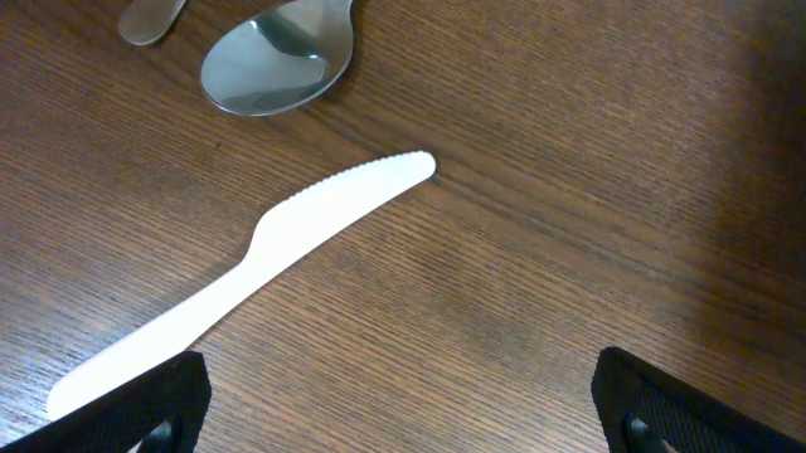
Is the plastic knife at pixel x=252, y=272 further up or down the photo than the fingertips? up
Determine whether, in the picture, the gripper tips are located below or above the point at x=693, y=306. below
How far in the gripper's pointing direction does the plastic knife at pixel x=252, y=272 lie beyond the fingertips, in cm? 6.5
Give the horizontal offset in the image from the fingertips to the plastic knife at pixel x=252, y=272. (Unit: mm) left by 59
